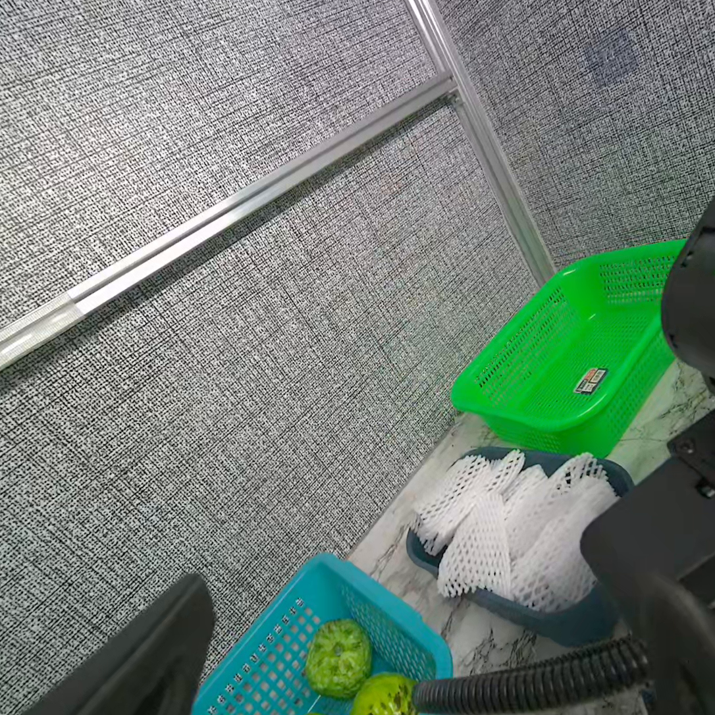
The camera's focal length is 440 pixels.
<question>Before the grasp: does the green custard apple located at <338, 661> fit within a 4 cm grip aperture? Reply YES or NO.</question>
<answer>NO</answer>
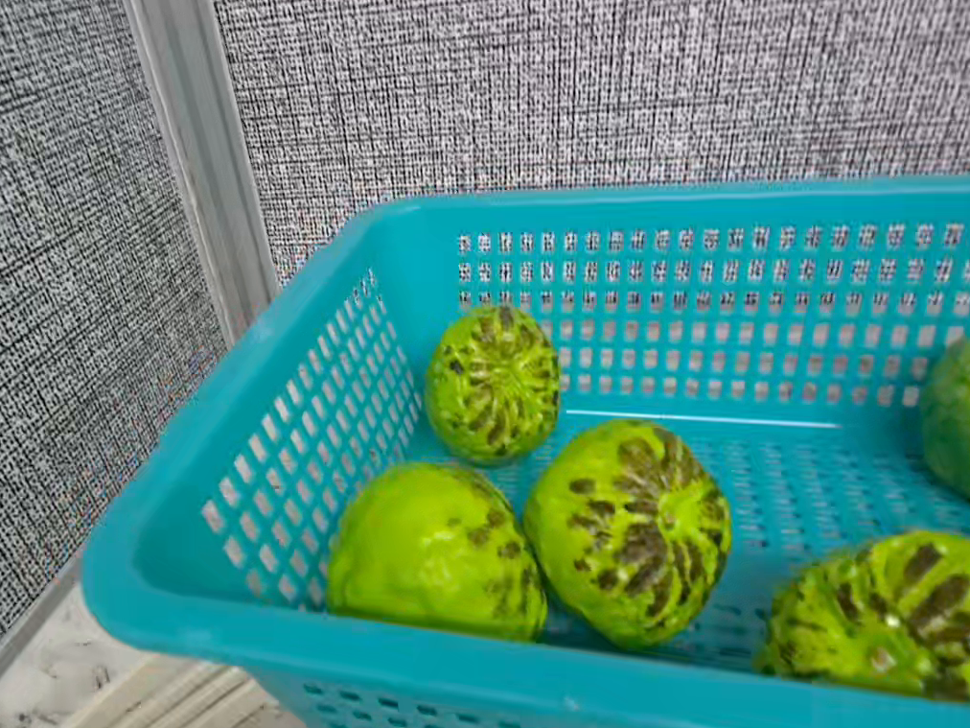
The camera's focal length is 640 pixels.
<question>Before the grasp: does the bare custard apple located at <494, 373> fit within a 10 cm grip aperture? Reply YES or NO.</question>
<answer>YES</answer>
